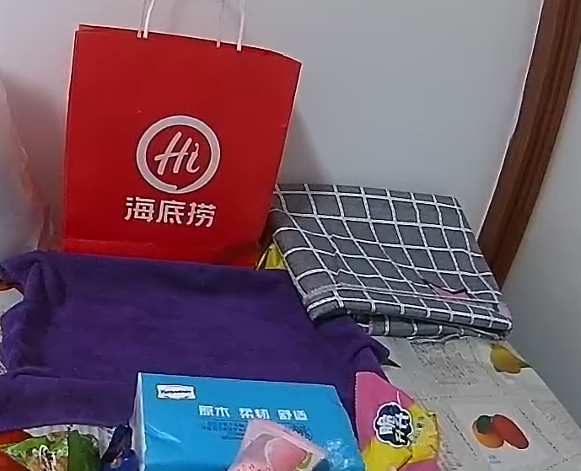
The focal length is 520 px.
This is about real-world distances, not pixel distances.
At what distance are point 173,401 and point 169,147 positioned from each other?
27.5 centimetres

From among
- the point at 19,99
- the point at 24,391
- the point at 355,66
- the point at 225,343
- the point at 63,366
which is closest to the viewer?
the point at 24,391

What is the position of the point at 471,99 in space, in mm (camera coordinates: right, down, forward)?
(296, -224, 781)

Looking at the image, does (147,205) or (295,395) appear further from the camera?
(147,205)

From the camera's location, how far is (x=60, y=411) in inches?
13.52

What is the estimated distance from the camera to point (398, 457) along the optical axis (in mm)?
365

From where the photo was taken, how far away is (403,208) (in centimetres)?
75.6

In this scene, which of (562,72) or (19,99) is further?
(562,72)

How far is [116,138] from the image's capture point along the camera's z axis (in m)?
0.49

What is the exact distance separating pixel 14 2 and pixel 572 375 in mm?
927

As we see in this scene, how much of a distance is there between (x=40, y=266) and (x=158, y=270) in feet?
0.42

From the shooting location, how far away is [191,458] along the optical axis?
292mm

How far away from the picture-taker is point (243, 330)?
0.53 m

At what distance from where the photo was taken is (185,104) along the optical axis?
497 millimetres

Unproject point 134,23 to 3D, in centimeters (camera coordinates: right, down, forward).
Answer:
(-17.0, -26.2, 56.7)

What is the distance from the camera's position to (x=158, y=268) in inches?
21.51

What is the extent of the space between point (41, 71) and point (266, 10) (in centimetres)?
28.3

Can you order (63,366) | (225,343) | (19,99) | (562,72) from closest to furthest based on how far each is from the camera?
(63,366), (225,343), (19,99), (562,72)

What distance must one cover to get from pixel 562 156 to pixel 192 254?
0.63 meters

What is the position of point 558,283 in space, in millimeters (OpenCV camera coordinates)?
(449, 55, 777)

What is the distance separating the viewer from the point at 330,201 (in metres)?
0.71

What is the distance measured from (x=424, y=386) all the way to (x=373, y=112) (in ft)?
1.27

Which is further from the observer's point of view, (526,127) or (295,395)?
(526,127)
